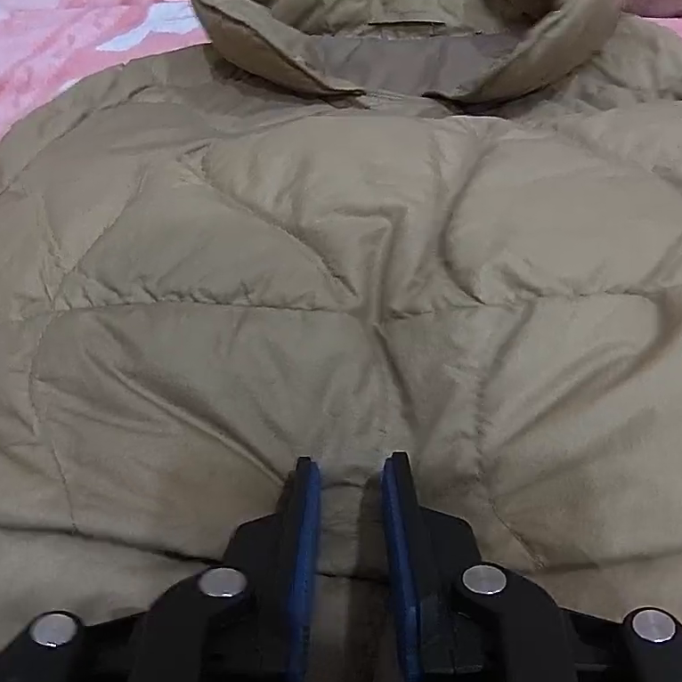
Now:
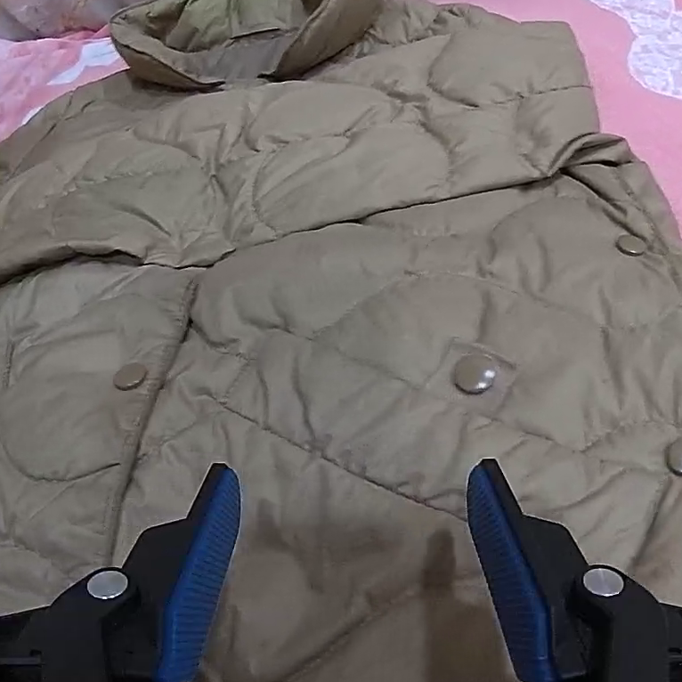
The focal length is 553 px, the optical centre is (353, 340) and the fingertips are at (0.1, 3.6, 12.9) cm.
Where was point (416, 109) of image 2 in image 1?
out of view
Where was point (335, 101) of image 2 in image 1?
[613, 195]
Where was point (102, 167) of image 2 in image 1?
[140, 261]
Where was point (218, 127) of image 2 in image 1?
[388, 215]
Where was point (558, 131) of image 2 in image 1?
out of view
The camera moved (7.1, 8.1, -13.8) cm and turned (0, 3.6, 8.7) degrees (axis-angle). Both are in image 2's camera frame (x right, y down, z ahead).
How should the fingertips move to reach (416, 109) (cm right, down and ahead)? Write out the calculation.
Match in image 1: out of view, so can't triangulate
Depth by eye: about 27.8 cm
Right of the camera: about 3.4 cm
Down from the camera: about -12.4 cm
From the fingertips = (right, down, depth) - fingertips = (3.4, -12.4, 27.8) - (0.1, 3.6, 12.9) = (3.3, -16.0, 14.9) cm
Is that point where the fingertips would close? no
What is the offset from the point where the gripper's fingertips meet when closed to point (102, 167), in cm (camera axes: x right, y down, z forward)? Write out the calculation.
Match in image 1: (140, 261)
Lens distortion: too large to triangulate
Depth by eye: about 28.2 cm
Right of the camera: about -14.3 cm
Down from the camera: about -9.9 cm
From the fingertips = (right, down, depth) - fingertips = (-14.3, -9.9, 28.2) - (0.1, 3.6, 12.9) = (-14.4, -13.5, 15.3) cm
Is that point where the fingertips would close? no
